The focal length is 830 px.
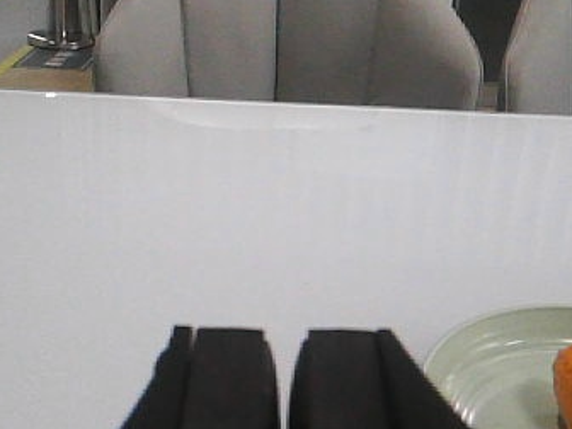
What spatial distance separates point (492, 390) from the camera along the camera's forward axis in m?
0.415

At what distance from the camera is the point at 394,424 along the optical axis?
91mm

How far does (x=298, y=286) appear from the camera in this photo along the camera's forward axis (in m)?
0.524

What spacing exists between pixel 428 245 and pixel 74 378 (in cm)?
26.7

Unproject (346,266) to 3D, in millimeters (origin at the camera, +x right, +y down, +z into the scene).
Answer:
(40, 34, 552)

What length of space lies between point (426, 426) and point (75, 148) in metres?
0.669

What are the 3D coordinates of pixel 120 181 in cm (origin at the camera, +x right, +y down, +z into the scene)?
(-13.2, -2.6, 66.3)

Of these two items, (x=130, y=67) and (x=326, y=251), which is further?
(x=130, y=67)

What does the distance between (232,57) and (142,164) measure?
1.491 ft

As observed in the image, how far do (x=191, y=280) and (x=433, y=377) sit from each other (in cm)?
18.6

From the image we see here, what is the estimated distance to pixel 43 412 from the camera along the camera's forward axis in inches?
15.92

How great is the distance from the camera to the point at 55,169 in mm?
677

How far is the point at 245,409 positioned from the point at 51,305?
0.421m

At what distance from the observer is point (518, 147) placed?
783 millimetres

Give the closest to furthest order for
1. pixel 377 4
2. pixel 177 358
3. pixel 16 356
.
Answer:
pixel 177 358 → pixel 16 356 → pixel 377 4

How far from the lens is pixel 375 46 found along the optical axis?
1104mm

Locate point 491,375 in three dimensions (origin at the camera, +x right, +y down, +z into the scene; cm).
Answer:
(10.3, 8.1, 42.4)

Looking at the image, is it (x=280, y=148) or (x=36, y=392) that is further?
(x=280, y=148)

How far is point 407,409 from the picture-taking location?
0.300ft

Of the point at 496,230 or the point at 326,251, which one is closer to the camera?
the point at 326,251

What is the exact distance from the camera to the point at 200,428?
0.090 meters

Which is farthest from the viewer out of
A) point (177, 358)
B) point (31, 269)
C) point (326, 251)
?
point (326, 251)

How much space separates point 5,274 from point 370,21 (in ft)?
2.341
